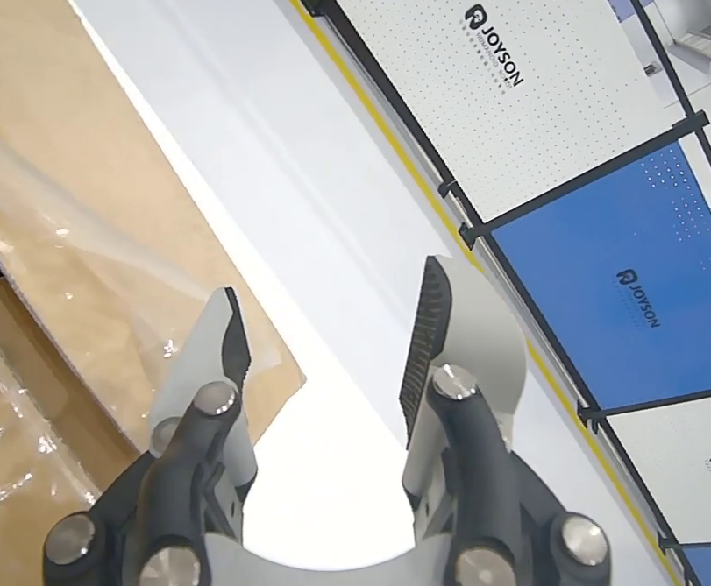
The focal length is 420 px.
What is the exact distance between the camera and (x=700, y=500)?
2799 mm

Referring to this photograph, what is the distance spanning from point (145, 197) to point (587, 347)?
9.116 ft

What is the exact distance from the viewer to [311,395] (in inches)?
18.08

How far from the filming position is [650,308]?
7.448ft

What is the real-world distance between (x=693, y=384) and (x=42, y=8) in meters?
3.099

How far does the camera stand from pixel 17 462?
0.140 metres

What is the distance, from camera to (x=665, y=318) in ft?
7.422

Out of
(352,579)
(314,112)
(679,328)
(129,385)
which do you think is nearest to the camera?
(352,579)

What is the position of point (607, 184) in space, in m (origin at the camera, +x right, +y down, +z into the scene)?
(1.228, -0.511, 2.034)

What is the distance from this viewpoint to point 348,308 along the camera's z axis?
1464mm

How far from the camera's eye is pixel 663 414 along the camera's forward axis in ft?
8.441

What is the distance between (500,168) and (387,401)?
55.41 inches

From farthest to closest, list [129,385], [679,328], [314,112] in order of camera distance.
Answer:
[679,328] → [314,112] → [129,385]

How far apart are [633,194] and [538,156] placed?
1.580ft

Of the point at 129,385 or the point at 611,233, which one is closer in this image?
the point at 129,385

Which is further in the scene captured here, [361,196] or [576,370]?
[576,370]

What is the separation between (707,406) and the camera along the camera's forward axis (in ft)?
7.964

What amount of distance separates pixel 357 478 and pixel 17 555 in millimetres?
371

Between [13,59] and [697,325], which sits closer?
[13,59]

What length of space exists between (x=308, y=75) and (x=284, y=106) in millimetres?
313

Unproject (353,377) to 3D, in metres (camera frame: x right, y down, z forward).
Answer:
(-0.008, 0.285, 1.367)

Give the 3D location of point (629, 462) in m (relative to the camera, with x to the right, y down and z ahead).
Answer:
(1.832, 1.157, 2.860)

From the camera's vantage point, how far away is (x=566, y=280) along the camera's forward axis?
237.4 centimetres
